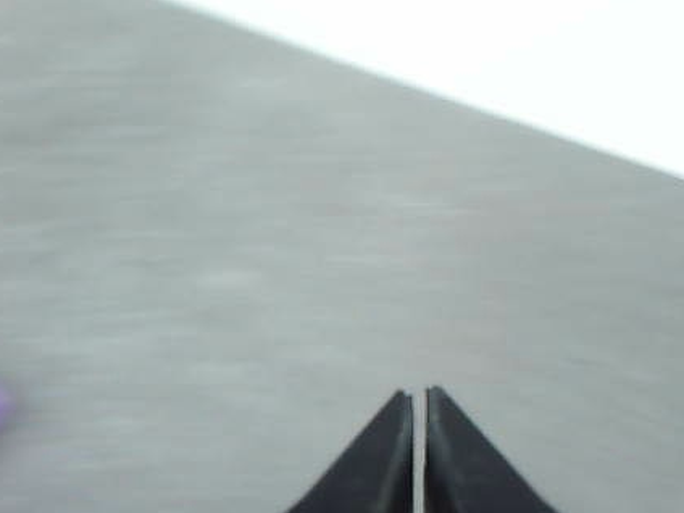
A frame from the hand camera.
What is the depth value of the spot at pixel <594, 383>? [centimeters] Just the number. 46.7
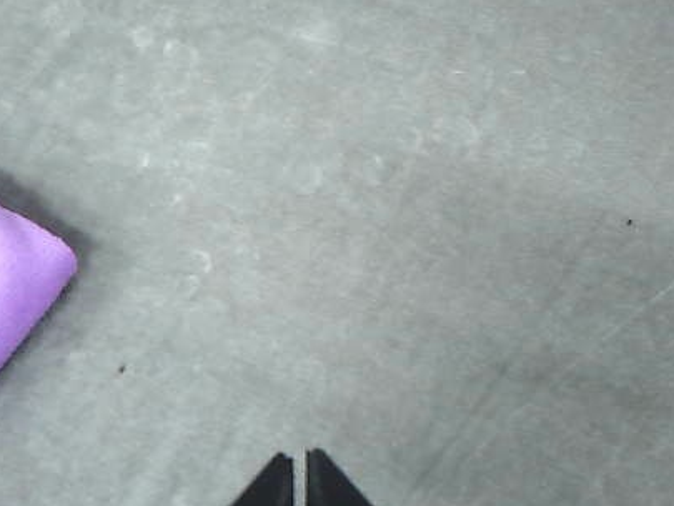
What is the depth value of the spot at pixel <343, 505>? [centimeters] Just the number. 10.2
